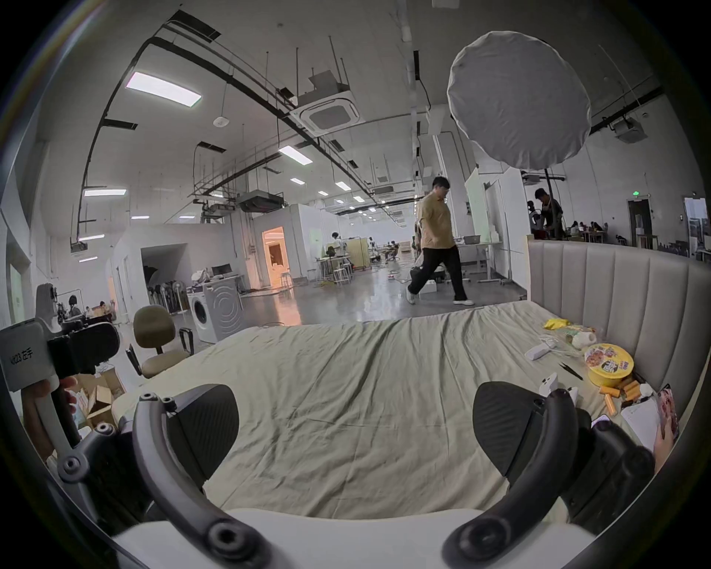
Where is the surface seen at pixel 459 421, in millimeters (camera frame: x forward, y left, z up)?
(393, -246, -324)

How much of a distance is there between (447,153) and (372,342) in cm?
616.5

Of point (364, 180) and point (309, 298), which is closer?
point (309, 298)

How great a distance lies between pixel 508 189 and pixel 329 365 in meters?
3.27

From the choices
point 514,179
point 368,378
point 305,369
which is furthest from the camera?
point 514,179

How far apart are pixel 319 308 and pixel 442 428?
3.58 metres

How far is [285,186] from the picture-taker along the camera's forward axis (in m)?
7.37

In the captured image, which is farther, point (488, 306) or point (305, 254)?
point (305, 254)

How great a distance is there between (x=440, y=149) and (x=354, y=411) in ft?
21.50

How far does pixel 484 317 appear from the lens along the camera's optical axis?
917 millimetres

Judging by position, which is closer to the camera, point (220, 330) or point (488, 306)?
point (488, 306)

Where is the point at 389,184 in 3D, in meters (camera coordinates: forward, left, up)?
(7.369, -1.282, 3.812)

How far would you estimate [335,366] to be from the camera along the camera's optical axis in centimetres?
76.1

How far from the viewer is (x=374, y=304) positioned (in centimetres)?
352.3

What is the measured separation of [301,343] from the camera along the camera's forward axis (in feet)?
3.33

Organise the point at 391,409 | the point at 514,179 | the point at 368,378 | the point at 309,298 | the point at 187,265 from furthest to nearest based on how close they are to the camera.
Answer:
the point at 187,265, the point at 309,298, the point at 514,179, the point at 368,378, the point at 391,409

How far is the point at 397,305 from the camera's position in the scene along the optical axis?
10.476 ft

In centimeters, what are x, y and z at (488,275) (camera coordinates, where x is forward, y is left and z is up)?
(338.0, -245.0, 18.0)

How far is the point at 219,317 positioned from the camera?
7.894 feet

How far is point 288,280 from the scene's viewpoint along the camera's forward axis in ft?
24.24

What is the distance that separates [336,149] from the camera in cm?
674.4

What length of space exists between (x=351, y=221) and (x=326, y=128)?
445.9cm

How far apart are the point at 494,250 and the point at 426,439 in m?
4.25
